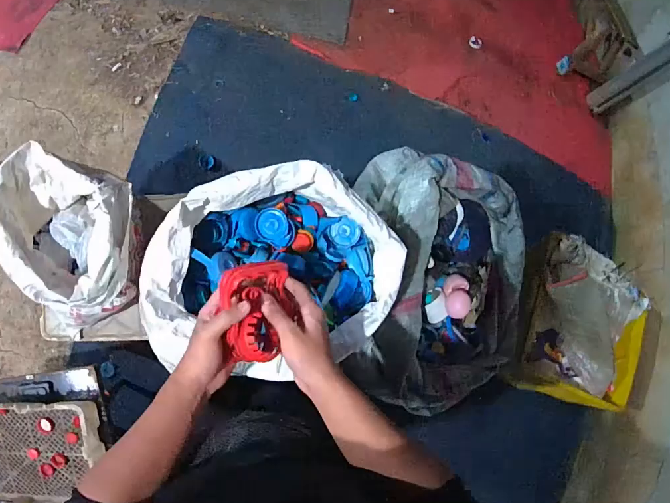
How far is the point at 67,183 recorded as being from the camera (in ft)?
2.051

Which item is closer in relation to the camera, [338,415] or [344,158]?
[338,415]

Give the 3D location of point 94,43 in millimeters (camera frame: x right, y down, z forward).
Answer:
(-977, -899, 1339)

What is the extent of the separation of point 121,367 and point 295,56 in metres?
1.456

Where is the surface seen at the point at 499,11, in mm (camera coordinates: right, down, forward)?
(1192, -1548, 2235)

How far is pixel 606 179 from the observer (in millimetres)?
2000

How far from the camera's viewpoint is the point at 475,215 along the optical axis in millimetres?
1378

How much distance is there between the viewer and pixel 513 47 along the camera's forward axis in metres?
2.111

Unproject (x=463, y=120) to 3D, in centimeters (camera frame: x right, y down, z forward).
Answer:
(63.4, -60.5, 181.0)

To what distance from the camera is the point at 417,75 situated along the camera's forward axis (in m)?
1.817

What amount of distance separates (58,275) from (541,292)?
1.243 metres

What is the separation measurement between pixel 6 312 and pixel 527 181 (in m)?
2.349

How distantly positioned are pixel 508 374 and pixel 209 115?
1429 millimetres

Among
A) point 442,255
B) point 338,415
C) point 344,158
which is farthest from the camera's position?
point 344,158

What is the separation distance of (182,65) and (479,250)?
1.322 m

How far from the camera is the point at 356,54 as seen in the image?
1740 mm

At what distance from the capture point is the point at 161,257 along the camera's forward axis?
533 mm

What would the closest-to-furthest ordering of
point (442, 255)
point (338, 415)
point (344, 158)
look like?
point (338, 415) < point (442, 255) < point (344, 158)

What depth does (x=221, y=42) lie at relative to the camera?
4.945ft

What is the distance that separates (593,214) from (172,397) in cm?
226.9

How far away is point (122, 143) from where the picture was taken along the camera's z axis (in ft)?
4.396

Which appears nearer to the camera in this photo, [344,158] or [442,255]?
[442,255]
